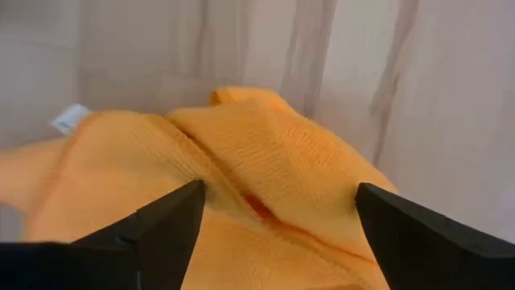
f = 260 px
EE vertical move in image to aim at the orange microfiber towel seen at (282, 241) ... Down.
